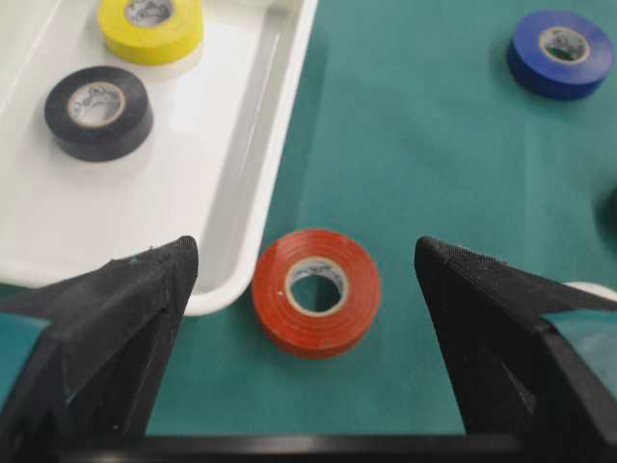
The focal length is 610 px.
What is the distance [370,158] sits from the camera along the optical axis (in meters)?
0.418

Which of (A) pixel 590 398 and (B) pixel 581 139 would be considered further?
(B) pixel 581 139

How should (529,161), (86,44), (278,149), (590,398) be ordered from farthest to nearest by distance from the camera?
1. (86,44)
2. (529,161)
3. (278,149)
4. (590,398)

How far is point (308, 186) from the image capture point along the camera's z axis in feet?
1.330

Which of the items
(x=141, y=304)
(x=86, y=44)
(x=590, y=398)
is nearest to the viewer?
(x=590, y=398)

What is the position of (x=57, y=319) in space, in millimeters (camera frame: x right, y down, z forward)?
(-40, 15, 100)

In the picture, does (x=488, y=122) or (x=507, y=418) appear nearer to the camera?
(x=507, y=418)

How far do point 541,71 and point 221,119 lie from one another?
0.758 feet

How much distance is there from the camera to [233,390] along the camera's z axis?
0.340 metres

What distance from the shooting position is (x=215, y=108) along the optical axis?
434mm

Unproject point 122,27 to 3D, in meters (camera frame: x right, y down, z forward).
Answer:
(-0.125, -0.141, 0.433)

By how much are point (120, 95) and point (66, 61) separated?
72 millimetres

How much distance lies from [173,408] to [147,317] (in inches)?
8.89

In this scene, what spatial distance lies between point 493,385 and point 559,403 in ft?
0.126

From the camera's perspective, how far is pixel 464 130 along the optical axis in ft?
1.419

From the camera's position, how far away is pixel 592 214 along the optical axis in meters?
0.403

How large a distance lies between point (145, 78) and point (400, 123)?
187mm

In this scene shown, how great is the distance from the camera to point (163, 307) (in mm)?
140

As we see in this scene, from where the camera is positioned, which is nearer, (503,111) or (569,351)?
(569,351)

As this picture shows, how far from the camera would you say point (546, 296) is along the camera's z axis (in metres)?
0.111

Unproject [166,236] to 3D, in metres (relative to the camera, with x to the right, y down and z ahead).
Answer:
(-0.084, 0.006, 0.385)

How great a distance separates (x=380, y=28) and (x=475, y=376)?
393mm

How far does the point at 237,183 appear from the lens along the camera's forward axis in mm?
405
